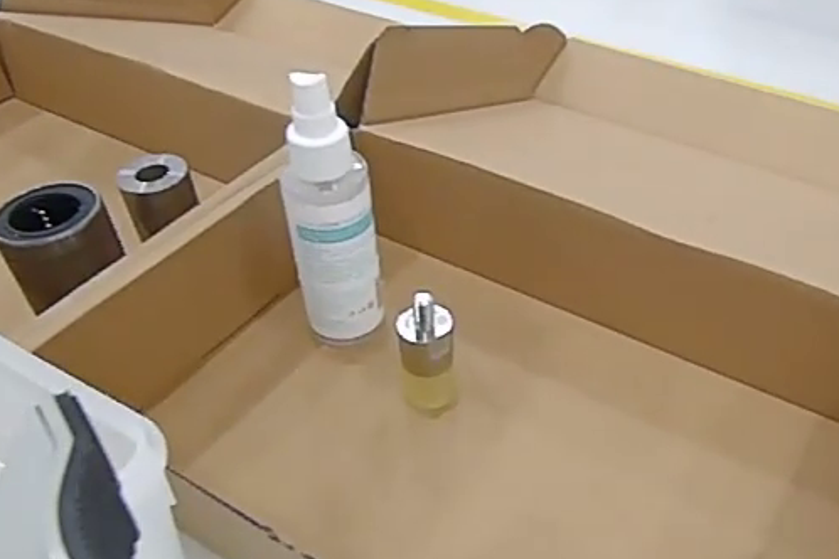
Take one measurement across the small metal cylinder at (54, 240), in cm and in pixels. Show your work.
True size ~ 5.0 cm
Opposite edges: (8, 265), (106, 213)
Size in the image = sqrt((106 - 8)**2 + (265 - 213)**2) = 111 px
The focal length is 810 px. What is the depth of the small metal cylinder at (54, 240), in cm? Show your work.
Depth = focal length * true size / size in the image = 810 * 5.0 / 111 = 36.5 cm
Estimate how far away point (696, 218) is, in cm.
41.7
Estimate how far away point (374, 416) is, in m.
0.390
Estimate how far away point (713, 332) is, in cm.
40.3
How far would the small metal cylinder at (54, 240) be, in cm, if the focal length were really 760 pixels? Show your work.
Depth = focal length * true size / size in the image = 760 * 5.0 / 111 = 34.2 cm
